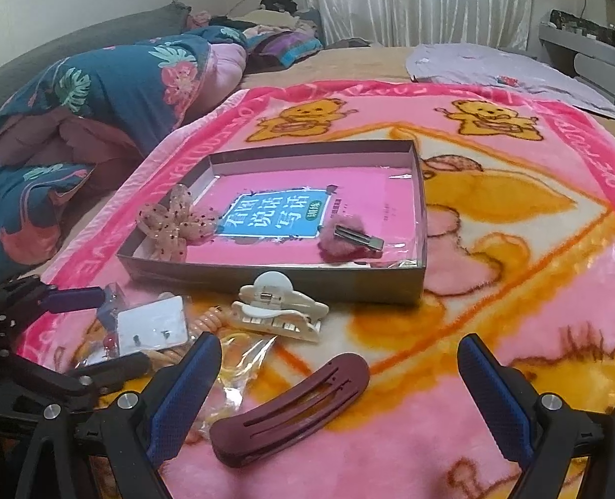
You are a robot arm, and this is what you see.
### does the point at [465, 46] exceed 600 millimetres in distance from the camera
Yes

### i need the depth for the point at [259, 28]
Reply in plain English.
From where the picture was taken, the point at [259, 28] is about 1625 millimetres away.

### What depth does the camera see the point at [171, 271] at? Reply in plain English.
The camera sees the point at [171, 271] at a depth of 265 millimetres.

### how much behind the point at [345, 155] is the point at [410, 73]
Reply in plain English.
In this image, the point at [410, 73] is behind the point at [345, 155] by roughly 406 millimetres.

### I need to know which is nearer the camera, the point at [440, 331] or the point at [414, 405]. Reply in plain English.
Of the two, the point at [440, 331] and the point at [414, 405], the one nearest the camera is the point at [414, 405].

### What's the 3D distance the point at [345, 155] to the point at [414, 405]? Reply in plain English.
The direct distance between the point at [345, 155] and the point at [414, 405] works out to 318 millimetres.

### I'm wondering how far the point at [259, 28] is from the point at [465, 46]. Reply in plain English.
The real-world distance between the point at [465, 46] and the point at [259, 28] is approximately 1282 millimetres.

